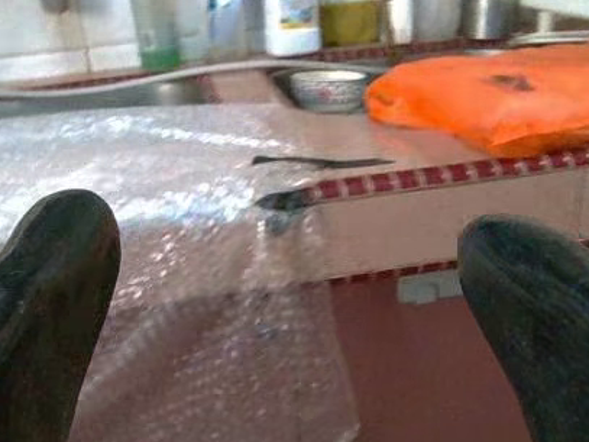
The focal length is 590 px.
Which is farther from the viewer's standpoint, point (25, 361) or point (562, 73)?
point (562, 73)

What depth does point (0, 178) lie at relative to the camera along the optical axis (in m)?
0.41

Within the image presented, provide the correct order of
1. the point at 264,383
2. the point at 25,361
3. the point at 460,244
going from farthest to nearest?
the point at 264,383
the point at 460,244
the point at 25,361

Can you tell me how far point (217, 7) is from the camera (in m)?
0.82

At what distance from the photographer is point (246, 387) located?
1.490ft

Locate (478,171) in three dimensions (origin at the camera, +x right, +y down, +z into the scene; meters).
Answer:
(0.134, -0.036, 0.438)

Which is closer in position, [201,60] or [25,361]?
[25,361]

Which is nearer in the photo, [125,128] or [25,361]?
[25,361]

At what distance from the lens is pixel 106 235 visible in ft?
0.31

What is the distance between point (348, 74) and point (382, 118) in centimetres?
30.5

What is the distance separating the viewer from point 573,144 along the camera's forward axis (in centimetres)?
45.0

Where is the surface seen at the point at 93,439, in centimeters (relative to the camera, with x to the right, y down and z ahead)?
(-16.8, 18.2, 47.8)

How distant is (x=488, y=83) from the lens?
0.46 metres

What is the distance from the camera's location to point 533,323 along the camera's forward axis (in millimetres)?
83

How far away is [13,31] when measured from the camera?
846mm

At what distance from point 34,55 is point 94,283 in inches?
35.37

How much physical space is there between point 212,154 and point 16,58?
0.59 meters

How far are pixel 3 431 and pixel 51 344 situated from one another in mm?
14

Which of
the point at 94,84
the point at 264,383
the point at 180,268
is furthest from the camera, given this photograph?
the point at 94,84

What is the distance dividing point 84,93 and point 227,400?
1.743 ft

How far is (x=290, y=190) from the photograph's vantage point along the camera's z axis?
0.40 meters

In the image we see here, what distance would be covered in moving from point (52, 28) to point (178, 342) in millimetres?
636

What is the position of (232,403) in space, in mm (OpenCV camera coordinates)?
(-50, 145, 462)
